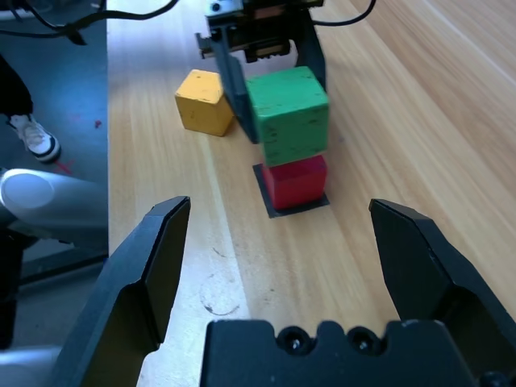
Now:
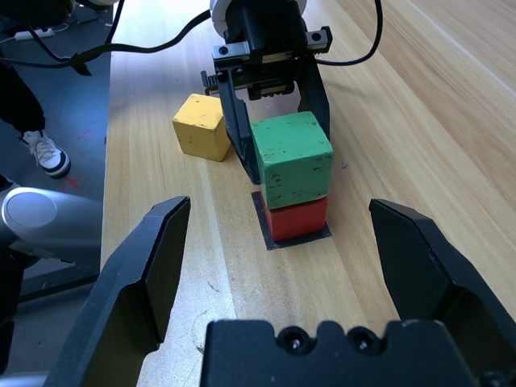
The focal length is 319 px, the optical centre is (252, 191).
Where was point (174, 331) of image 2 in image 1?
[182, 293]
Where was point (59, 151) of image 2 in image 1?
[48, 135]
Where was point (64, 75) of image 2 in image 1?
[51, 57]
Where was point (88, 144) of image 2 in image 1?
[78, 129]
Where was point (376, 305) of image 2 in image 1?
[371, 266]
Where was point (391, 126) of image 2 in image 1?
[385, 101]
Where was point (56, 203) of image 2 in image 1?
[52, 184]
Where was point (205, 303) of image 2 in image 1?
[212, 267]
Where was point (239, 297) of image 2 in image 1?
[244, 261]
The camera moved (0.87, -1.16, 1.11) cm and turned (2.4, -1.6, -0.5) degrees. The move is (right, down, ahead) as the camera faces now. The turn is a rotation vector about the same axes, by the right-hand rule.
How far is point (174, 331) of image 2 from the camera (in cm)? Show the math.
Match in image 1: (182, 293)
Lens distortion: small
Corrected for the turn = (182, 293) rotated by (-2.4, 1.6, 0.5) degrees = (189, 307)
Disparity in y = 307 - 331 = -24 px
Pixels from centre = 307 - 191 = 116 px
Depth = (focal length * move down - pixels from centre * move ahead) / disparity = (319 * (-1.16) - 116 * 1.11) / (-24) = (-370.04 - 128.76) / (-24) = -498.8 / (-24) = 20.8 cm
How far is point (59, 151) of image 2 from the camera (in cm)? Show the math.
Match in image 1: (48, 135)
Lens distortion: small
Corrected for the turn = (48, 135) rotated by (-2.4, 1.6, 0.5) degrees = (62, 148)
Disparity in x = 62 - 59 = 3 px, too small to triangulate
Estimated depth ≈ 131.2 cm
